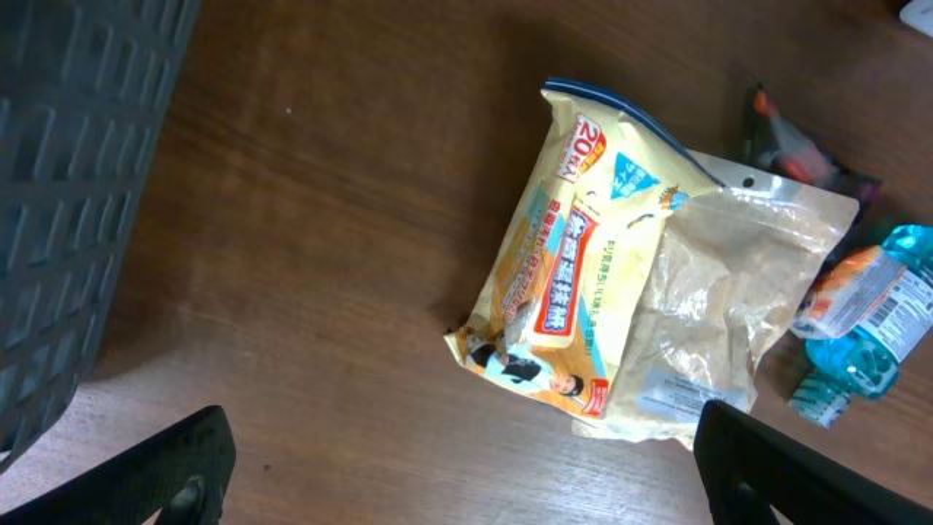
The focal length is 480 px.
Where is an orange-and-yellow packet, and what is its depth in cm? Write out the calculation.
Pixel: (617, 175)
Endpoints: (529, 396), (641, 110)
Apparent size = √((641 − 529)² + (396 − 110)²) = 307 px
True size ≈ 19.5 cm
Depth = focal length × true size ÷ apparent size = 480 × 19.5 ÷ 307 = 30.5 cm
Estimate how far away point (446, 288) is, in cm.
34.2
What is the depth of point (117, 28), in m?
0.199
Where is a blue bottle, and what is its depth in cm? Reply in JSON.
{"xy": [863, 321], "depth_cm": 36.6}
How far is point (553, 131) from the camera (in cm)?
30.4
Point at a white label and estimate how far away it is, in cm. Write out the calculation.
Pixel: (672, 398)
Endpoints: (686, 422), (696, 384)
Apparent size = √((696 − 686)² + (422 − 384)²) = 39 px
True size ≈ 3.0 cm
Depth = focal length × true size ÷ apparent size = 480 × 3.0 ÷ 39 = 36.9 cm
